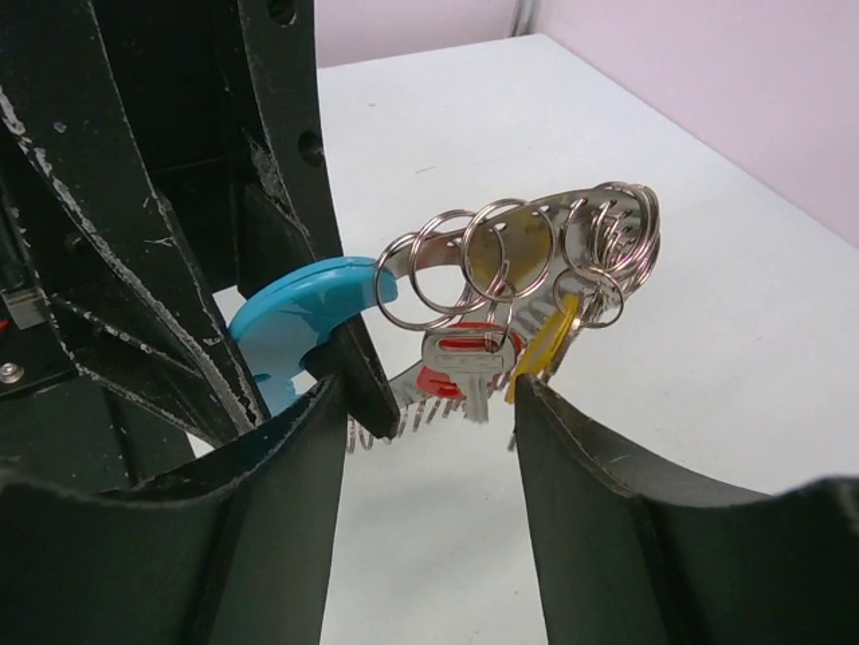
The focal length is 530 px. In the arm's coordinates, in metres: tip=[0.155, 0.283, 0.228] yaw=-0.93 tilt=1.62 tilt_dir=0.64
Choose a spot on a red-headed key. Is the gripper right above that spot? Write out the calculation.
Red-headed key: pixel (438, 384)
Where the gripper would land: (431, 385)
Gap right in the image: about 0.003 m
Gap up in the image: about 0.002 m
Image right, in the arm's axes = (cos(yaw), sin(yaw)) = (cos(-0.93), sin(-0.93)) = (0.598, -0.802)
Image up, in the arm's axes = (-sin(yaw), cos(yaw)) = (0.802, 0.598)
Move = gap right * image right + gap up * image up = 0.003 * (0.598, -0.802) + 0.002 * (0.802, 0.598) = (0.003, -0.001) m
Target = tip + move = (0.155, 0.283) + (0.003, -0.001) = (0.158, 0.282) m
Length of the move = sqrt(0.003^2 + (-0.001)^2) = 0.003 m
Lined up (within 0.02 m)? 0.003 < 0.02, so yes
